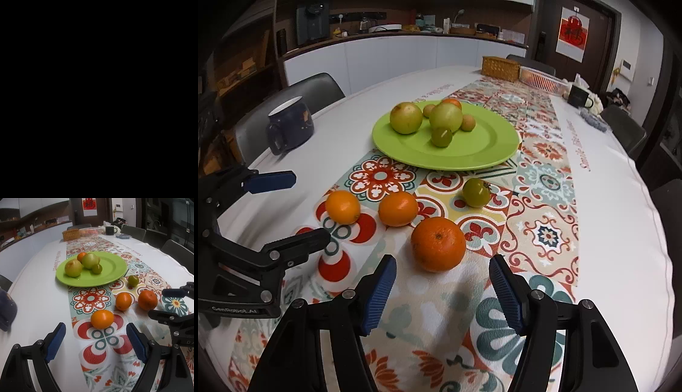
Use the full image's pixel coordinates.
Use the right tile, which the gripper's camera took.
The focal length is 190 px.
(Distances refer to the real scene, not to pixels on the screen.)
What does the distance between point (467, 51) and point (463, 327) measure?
207.6cm

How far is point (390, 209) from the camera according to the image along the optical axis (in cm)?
15.3

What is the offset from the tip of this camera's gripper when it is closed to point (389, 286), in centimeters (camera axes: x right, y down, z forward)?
(-3.4, 1.2, -2.6)

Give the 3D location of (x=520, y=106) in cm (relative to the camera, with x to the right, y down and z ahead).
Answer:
(20.9, -27.2, 41.6)

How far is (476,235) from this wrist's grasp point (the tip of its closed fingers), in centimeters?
5.0

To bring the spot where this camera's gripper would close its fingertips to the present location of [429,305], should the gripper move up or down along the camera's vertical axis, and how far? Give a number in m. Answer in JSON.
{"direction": "down", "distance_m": 0.038}

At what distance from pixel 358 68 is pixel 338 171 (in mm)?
1102

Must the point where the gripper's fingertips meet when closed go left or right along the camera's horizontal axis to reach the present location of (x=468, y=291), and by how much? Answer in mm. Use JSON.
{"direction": "right", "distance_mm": 19}

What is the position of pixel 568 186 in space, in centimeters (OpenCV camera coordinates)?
(18.0, -3.1, 22.3)

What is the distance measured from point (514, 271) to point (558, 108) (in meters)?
0.61

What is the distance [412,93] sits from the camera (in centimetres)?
42.6

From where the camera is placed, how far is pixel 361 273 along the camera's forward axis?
0.457 ft

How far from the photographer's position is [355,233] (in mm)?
163

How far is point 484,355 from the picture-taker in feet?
0.34

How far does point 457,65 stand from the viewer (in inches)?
32.84

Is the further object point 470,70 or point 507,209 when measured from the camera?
point 470,70

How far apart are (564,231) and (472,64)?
1960mm

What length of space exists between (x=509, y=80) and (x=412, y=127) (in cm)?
69.1

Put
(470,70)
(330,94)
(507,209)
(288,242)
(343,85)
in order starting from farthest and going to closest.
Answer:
1. (343,85)
2. (470,70)
3. (330,94)
4. (507,209)
5. (288,242)

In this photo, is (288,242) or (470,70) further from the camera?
(470,70)

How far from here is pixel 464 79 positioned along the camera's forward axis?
0.57 m

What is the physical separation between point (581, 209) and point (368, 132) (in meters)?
0.35

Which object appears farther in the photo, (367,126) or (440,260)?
(367,126)

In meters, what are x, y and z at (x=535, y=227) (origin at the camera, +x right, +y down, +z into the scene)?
(0.096, 0.020, 0.177)

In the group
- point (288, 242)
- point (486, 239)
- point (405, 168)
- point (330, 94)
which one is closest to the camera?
point (288, 242)

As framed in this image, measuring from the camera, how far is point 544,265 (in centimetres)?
15.0

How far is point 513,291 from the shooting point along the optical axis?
0.262ft
